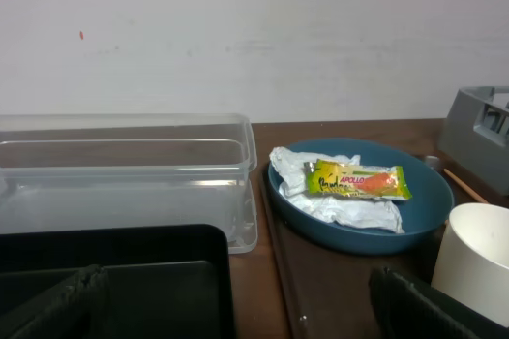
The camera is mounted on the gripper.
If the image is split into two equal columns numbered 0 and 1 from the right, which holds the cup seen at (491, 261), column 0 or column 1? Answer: column 0
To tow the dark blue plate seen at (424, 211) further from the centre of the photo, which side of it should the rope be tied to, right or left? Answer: right
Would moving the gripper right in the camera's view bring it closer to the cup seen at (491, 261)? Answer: yes
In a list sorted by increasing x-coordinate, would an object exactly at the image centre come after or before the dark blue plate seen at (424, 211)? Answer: before
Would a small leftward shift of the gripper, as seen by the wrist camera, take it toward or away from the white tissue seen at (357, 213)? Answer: away from
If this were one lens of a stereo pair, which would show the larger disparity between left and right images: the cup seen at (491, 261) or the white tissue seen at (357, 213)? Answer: the cup
